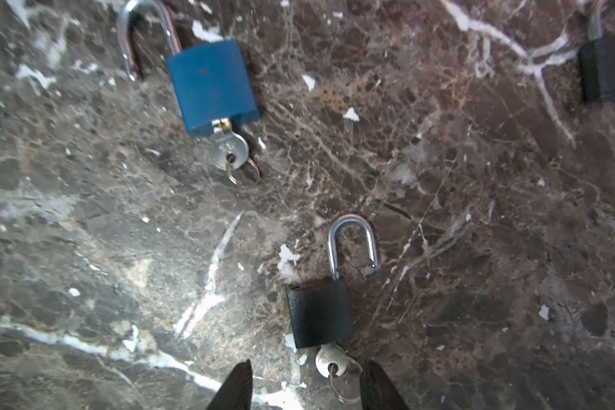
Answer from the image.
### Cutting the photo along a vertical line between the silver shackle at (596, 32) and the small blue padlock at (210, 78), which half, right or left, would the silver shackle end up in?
right

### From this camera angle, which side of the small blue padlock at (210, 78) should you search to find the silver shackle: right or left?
right

